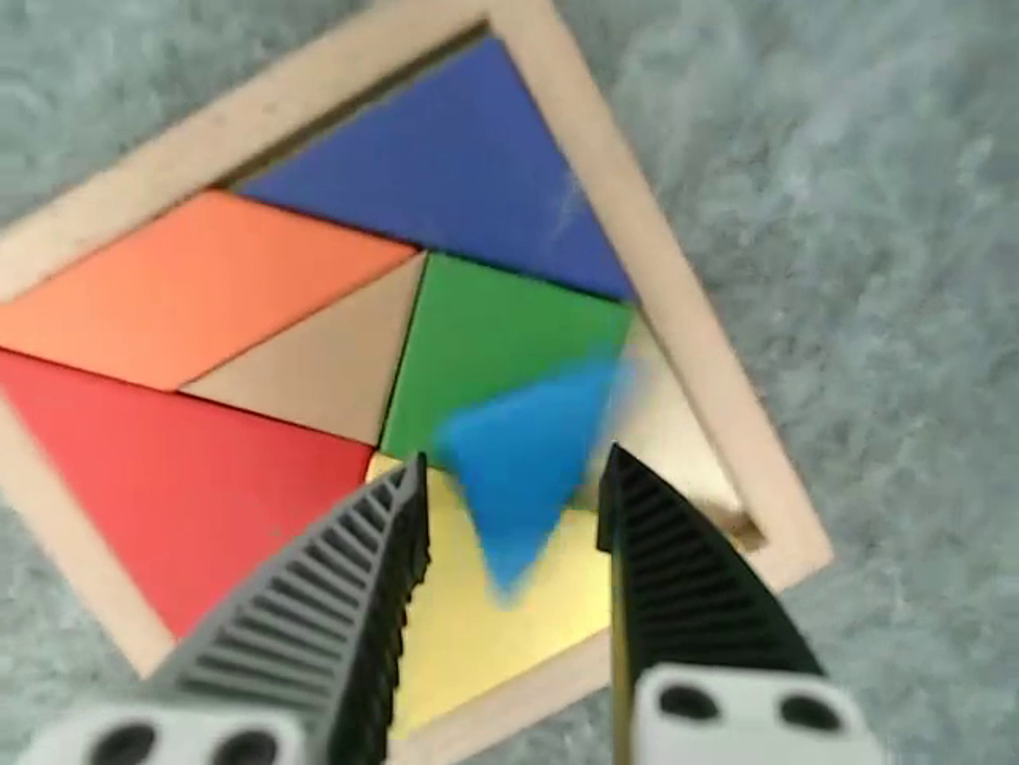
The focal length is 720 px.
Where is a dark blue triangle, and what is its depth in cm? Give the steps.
Location: (451, 166)
Edge pixels: (434, 248), (492, 39)
Size in the image = sqrt((492 - 434)^2 + (248 - 39)^2) = 217 px
Real size: about 3.4 cm
Depth = focal length * real size / size in the image = 720 * 3.4 / 217 = 11.3 cm
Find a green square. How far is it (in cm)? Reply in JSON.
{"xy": [494, 330], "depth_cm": 12.2}
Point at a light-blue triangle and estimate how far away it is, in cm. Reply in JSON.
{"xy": [515, 450], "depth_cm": 12.5}
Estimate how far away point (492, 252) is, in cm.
12.1
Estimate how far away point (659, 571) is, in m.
0.097
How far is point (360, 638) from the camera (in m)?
0.085
